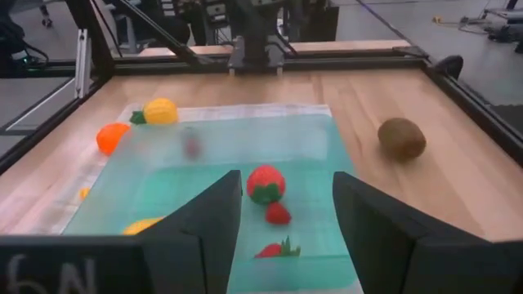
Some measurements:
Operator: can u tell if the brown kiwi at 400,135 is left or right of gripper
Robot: Horizontally, the brown kiwi at 400,135 is offset from the gripper to the right.
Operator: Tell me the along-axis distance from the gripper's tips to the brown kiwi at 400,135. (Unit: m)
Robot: The brown kiwi at 400,135 lies ahead of the gripper tips, along the gripper axis, by 0.229m.
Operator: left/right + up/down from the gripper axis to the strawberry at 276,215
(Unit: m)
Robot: The in-plane displacement from the gripper axis to the strawberry at 276,215 amounts to 0.006m to the right and 0.108m down.
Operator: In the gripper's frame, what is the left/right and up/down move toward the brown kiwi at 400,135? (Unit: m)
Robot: The in-plane displacement from the gripper axis to the brown kiwi at 400,135 amounts to 0.171m to the right and 0.050m down.
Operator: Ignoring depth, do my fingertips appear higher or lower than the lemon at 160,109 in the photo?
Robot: The fingertips are lower in the photo.
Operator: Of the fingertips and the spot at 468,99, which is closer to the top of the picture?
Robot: The spot at 468,99 is closer to the top edge than the fingertips.
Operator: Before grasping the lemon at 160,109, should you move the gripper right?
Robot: No.
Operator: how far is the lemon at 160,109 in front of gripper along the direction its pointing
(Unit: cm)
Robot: The axial distance from the jaws to the lemon at 160,109 is 31.5cm.
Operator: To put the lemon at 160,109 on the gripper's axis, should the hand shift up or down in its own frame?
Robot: In the tool frame, pointing straight at the lemon at 160,109 requires the gripper to move down.
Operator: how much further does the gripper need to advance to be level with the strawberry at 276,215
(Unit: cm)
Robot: Only counting the approach direction, the strawberry at 276,215 is forward of the fingertip plane by 13.8cm.
